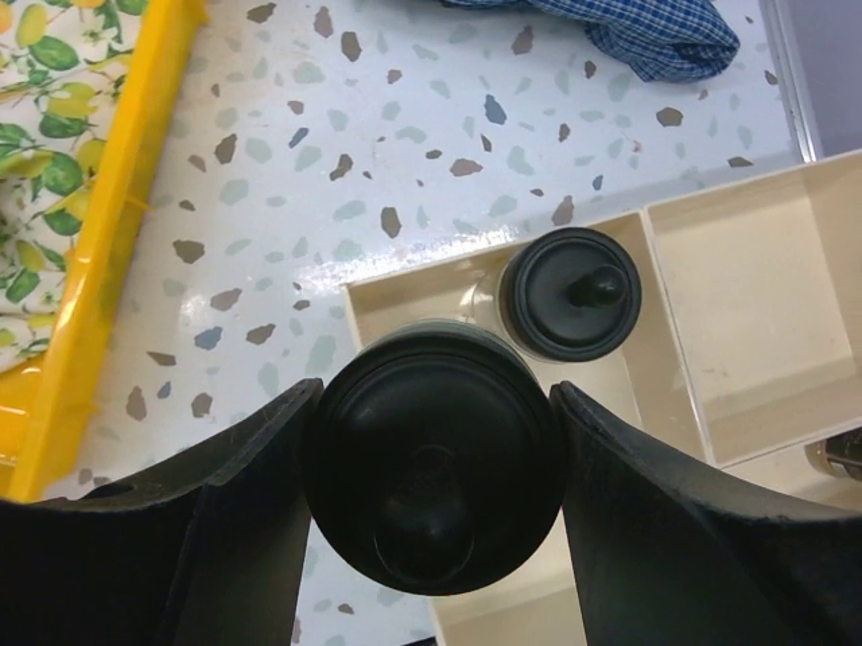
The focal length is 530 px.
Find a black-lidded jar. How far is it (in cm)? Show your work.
Location: (435, 451)
Endpoints: (360, 354), (507, 573)
Apparent span = √((507 - 360)² + (573 - 354)²) = 264 px
Physical span ≈ 6.0 cm
Distance = focal length × physical span / apparent span = 530 × 6.0 / 264 = 12.0 cm
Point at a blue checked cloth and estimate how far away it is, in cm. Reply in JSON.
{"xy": [678, 41], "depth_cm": 31.5}
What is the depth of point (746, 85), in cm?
37.1
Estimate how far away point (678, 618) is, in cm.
7.1
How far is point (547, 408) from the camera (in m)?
0.12
